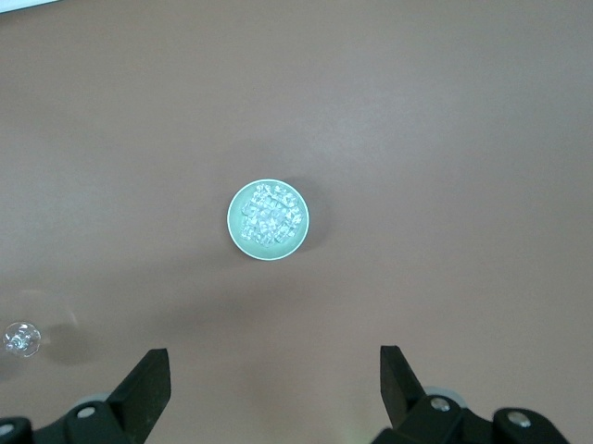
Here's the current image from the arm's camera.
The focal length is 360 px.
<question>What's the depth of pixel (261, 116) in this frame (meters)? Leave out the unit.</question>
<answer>0.623</answer>
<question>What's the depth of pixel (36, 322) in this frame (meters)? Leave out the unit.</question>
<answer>0.675</answer>
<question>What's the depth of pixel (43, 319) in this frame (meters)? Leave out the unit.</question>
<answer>0.674</answer>
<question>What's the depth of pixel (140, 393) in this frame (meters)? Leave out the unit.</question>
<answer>0.121</answer>
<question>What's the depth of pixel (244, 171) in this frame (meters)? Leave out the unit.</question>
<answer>0.635</answer>
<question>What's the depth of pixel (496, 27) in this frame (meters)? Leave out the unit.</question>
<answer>0.598</answer>
